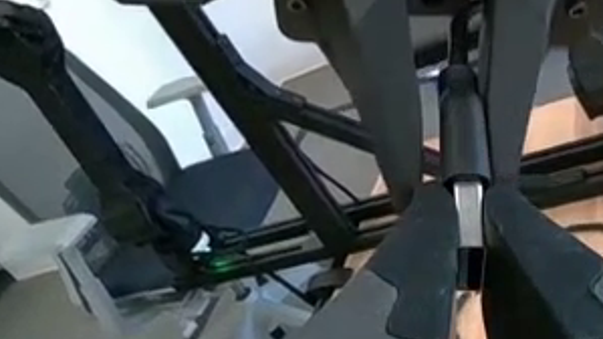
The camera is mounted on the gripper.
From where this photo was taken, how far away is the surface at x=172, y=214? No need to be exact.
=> Around 89 cm.
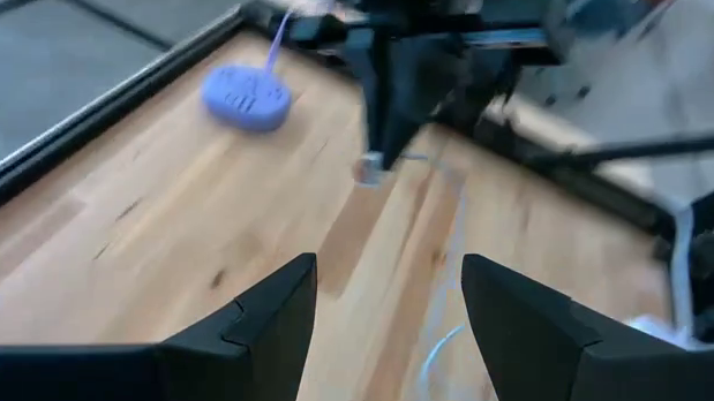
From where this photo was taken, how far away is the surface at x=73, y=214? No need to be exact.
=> Around 36 cm.
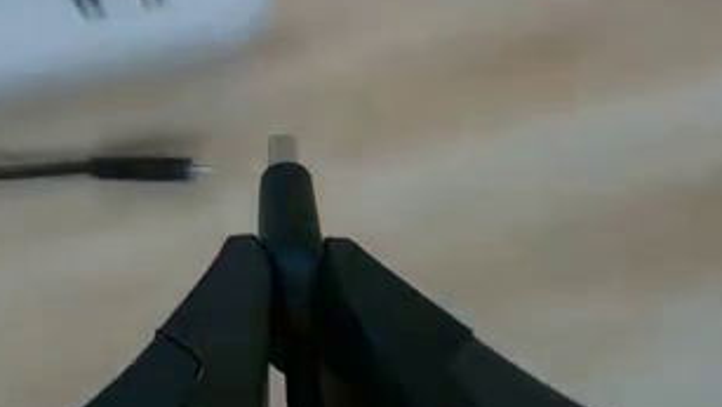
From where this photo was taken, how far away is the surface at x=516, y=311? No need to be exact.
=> Around 30 cm.
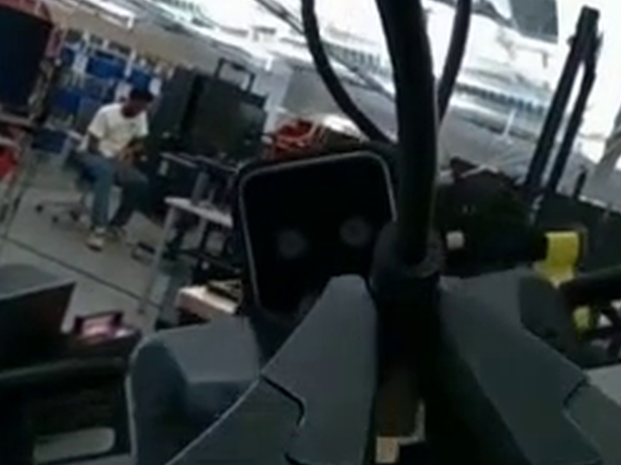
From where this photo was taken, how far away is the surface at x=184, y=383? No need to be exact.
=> Around 18 cm.
